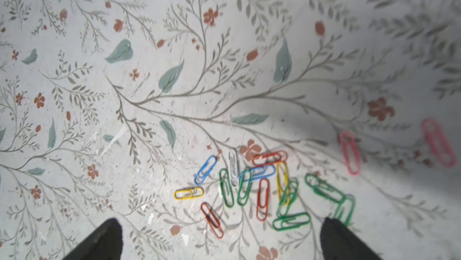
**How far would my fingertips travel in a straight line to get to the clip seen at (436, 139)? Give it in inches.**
5.4 in.

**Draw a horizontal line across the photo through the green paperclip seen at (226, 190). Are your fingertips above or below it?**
Below.

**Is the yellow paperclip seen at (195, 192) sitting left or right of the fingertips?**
Left.

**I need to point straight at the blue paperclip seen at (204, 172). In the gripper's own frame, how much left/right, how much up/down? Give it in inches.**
0.7 in left, 1.6 in down.

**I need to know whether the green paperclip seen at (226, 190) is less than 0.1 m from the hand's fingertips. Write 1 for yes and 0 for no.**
1

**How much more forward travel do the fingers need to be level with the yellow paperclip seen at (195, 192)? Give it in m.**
0.074 m.

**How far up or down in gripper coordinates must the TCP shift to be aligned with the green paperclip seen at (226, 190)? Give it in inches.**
1.9 in down.

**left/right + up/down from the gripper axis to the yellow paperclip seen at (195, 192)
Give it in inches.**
1.0 in left, 2.2 in down.

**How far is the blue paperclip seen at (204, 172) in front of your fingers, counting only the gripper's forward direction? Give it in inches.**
3.1 in.

